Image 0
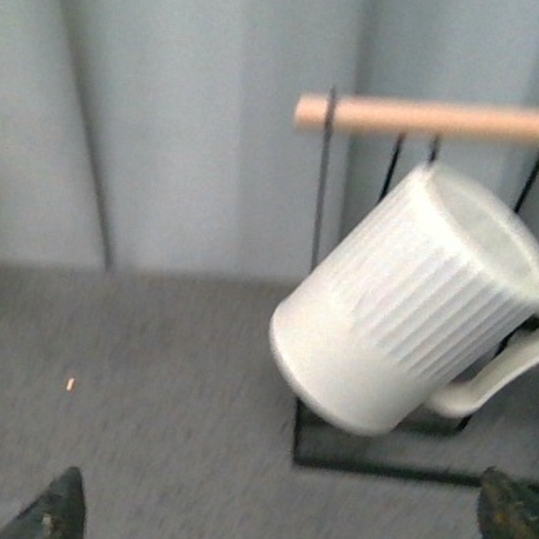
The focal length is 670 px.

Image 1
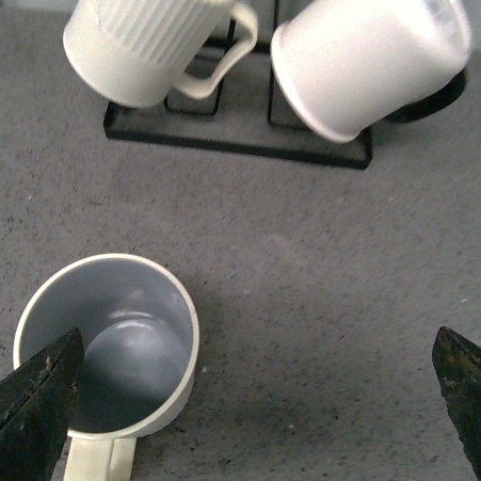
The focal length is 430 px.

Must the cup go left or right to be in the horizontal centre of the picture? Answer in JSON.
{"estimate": "right"}
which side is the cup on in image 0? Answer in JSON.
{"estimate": "right"}
